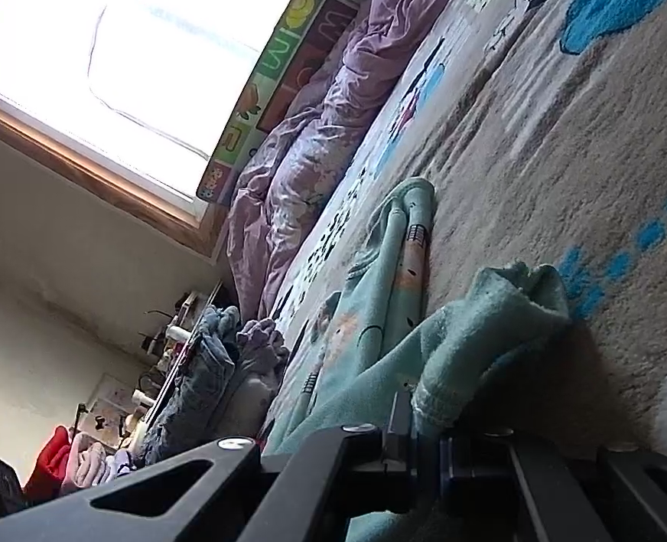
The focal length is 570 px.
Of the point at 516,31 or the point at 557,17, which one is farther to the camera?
the point at 516,31

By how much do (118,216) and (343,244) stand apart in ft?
5.621

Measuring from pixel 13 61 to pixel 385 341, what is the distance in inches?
93.26

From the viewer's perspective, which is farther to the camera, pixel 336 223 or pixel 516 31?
pixel 336 223

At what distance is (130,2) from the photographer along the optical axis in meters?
1.798

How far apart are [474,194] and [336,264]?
0.379 metres

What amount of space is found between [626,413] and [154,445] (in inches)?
25.79

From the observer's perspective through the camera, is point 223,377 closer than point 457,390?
No

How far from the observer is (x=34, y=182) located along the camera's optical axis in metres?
2.165

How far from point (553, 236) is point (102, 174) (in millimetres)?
2192

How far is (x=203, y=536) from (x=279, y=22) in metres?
1.803

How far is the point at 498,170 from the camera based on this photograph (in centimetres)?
27.3

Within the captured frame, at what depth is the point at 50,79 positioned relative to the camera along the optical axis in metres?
1.992

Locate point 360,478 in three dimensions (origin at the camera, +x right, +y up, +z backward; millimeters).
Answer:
(4, -34, -90)

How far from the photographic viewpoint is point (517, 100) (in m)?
0.295

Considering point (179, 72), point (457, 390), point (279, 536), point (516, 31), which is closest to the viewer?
point (279, 536)

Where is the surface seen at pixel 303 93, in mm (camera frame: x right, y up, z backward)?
(-105, 552, -1723)

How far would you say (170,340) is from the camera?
2088 mm

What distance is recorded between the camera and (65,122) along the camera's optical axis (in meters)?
2.074

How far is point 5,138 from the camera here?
82.16 inches

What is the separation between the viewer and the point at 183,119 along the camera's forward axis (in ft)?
6.538

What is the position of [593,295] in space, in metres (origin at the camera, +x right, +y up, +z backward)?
(0.068, -0.006, -0.139)

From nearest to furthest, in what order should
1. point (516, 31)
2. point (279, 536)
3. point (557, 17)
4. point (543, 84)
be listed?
point (279, 536) → point (543, 84) → point (557, 17) → point (516, 31)
